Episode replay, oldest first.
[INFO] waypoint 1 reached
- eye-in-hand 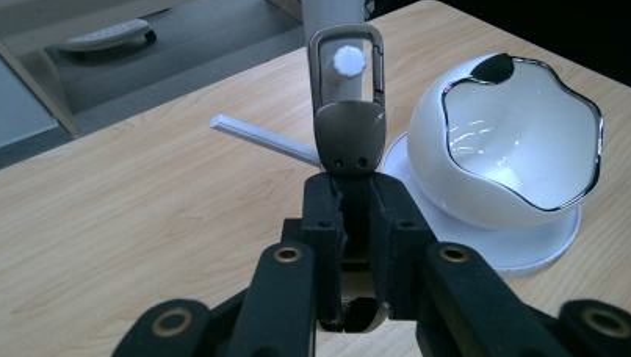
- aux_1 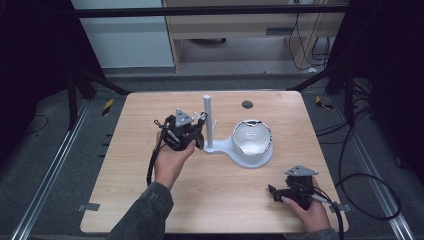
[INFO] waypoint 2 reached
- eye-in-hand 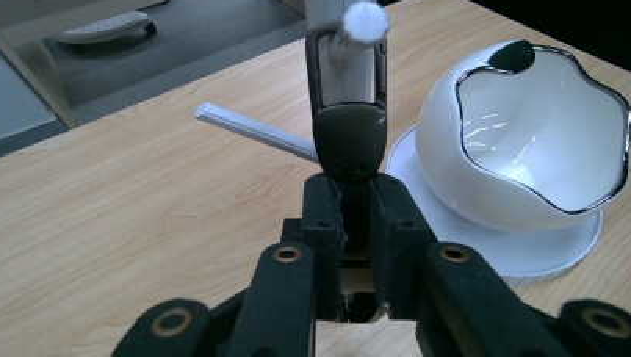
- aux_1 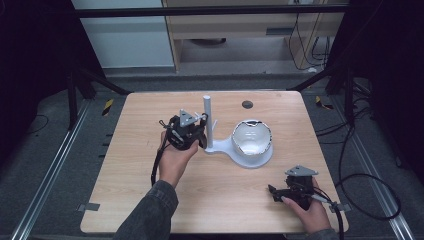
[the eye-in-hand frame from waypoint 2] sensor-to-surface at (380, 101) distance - 112 millimetres
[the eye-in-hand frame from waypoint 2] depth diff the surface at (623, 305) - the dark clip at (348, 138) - 114 millimetres
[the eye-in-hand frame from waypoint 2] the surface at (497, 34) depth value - 446 millimetres
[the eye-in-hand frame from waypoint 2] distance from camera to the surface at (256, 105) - 377 millimetres
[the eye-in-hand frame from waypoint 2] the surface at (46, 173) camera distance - 329 millimetres
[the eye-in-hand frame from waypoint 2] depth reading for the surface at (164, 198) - 303 millimetres
